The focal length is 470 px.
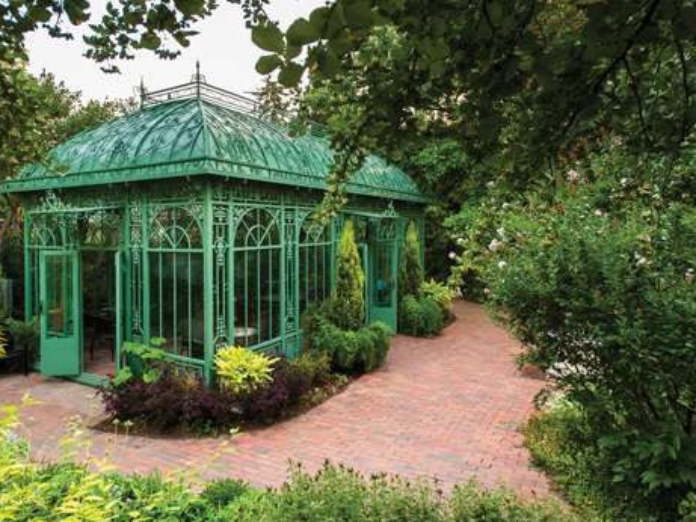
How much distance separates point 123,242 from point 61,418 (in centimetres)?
249

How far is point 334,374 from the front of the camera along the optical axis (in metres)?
7.40

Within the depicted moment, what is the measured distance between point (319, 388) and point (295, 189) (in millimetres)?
3115

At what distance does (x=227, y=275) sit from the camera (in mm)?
6270

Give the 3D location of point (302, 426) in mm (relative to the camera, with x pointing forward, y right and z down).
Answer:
(5684, -562, 2010)

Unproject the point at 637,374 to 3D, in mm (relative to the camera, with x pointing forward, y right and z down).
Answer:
(3311, 1953, 770)

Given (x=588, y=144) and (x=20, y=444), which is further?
(x=20, y=444)

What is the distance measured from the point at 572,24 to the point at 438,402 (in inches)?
222

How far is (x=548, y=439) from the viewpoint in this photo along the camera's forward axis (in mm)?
5060

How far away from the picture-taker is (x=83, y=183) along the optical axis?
6.49 metres

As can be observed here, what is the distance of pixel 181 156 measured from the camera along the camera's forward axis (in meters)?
5.83

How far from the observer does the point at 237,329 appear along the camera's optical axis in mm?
6633

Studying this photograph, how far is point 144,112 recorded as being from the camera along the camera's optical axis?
7621 mm

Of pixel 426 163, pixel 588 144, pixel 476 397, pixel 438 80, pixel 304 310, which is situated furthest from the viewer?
pixel 426 163

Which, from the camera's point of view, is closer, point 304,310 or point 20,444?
point 20,444

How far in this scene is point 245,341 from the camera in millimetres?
6725

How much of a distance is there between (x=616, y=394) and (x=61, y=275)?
24.7 feet

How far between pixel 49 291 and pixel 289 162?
4352 mm

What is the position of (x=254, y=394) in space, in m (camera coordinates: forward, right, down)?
(5.68, -1.16, 1.64)

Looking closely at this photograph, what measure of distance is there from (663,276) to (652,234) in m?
0.30

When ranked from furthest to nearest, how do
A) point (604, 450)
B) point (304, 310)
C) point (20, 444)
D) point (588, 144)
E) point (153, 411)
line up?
point (304, 310) > point (153, 411) > point (604, 450) > point (20, 444) > point (588, 144)

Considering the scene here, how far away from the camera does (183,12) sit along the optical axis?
1370 millimetres

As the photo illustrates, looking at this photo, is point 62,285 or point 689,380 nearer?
point 689,380
